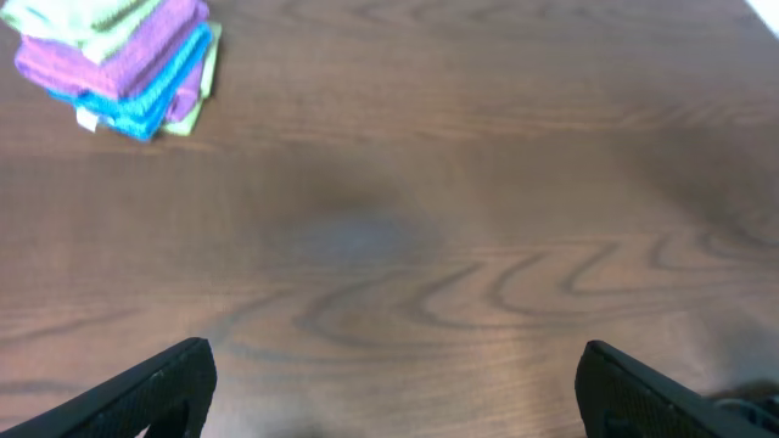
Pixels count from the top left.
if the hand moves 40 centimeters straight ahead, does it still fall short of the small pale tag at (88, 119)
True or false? False
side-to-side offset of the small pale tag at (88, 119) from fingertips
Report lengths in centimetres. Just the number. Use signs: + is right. -29.9
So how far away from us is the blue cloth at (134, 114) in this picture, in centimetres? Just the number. 40.2
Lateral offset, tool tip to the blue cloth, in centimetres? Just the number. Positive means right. -26.5
